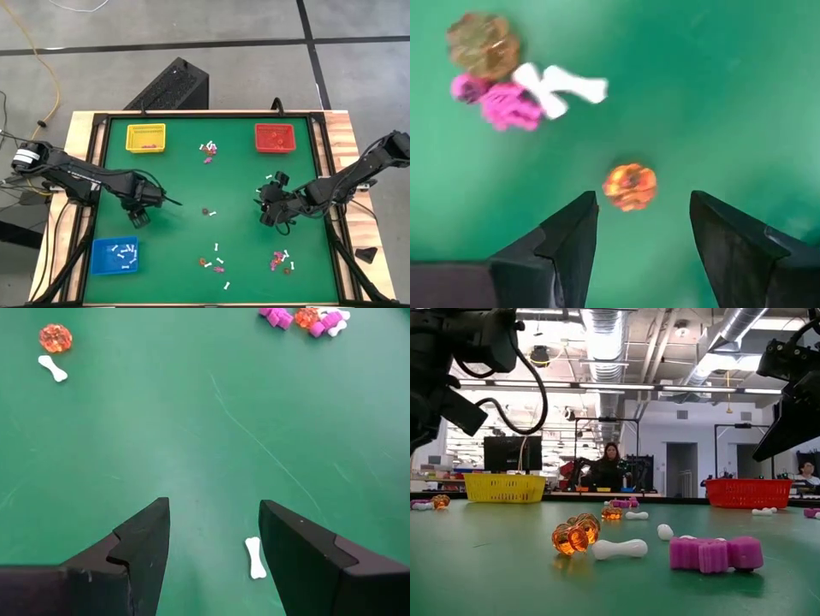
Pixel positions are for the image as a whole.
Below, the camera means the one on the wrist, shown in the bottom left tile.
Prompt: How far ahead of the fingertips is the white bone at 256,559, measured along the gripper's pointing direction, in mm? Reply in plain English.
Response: In the gripper's forward direction, the gap from the tips to the white bone at 256,559 measures 47 millimeters.

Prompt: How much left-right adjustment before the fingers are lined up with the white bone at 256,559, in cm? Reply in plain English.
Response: The lateral offset of the white bone at 256,559 from the gripper fingertips is 3.1 centimeters to the right.

